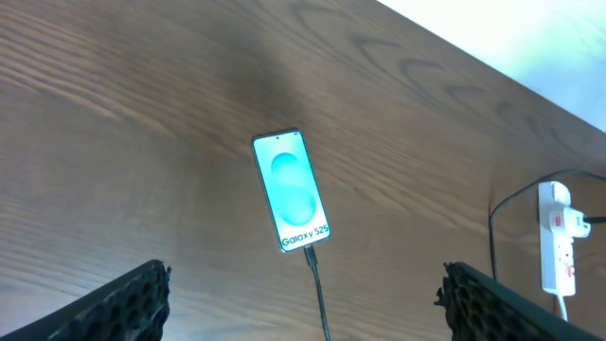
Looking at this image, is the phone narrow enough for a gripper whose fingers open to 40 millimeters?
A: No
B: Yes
A
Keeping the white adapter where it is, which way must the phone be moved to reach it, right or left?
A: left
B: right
B
